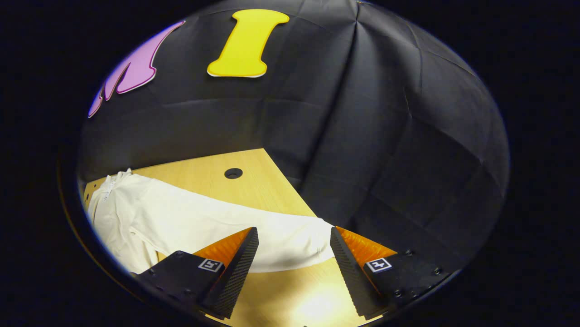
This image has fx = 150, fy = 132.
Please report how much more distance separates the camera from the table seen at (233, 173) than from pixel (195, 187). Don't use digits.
eight centimetres
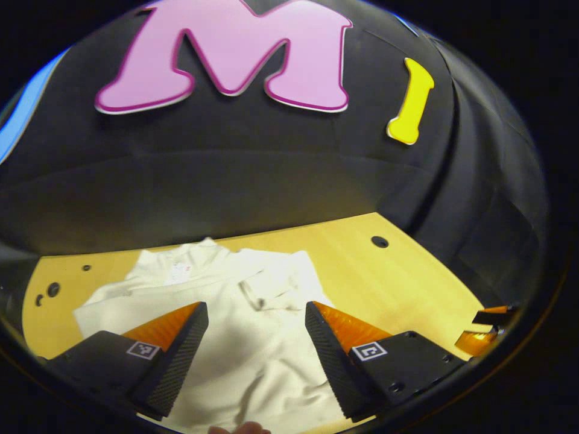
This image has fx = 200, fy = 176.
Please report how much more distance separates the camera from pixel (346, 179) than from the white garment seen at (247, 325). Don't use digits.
sixteen centimetres
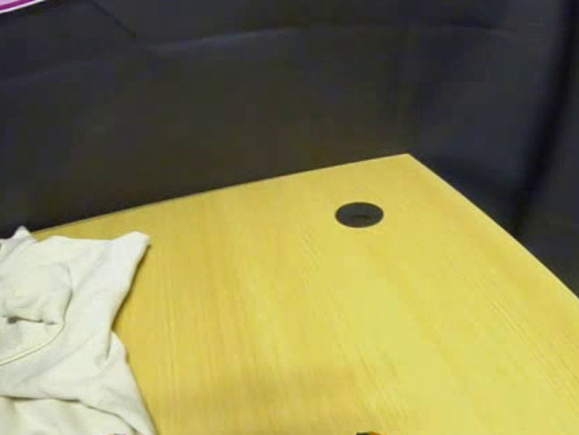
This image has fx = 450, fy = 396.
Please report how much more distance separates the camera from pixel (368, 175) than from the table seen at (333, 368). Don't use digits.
twenty-nine centimetres
